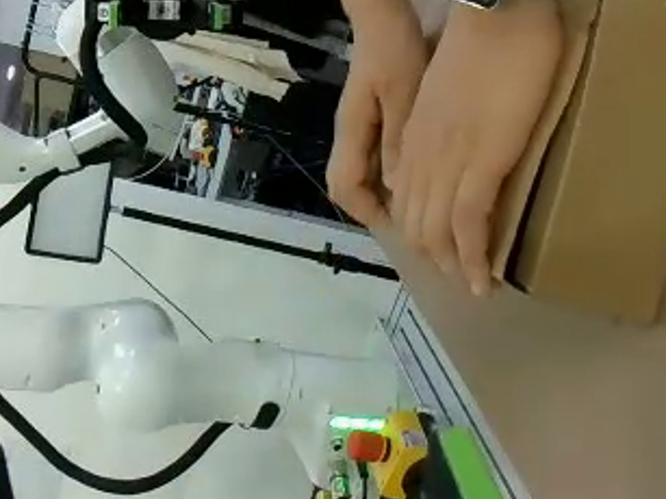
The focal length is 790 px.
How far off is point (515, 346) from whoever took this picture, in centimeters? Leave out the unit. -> 54
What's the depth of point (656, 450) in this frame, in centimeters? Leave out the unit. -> 38
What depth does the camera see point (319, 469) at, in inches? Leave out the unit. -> 40
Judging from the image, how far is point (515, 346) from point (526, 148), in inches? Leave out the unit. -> 8
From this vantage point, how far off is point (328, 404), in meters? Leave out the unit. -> 0.99
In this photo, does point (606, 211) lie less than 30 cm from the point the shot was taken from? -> No
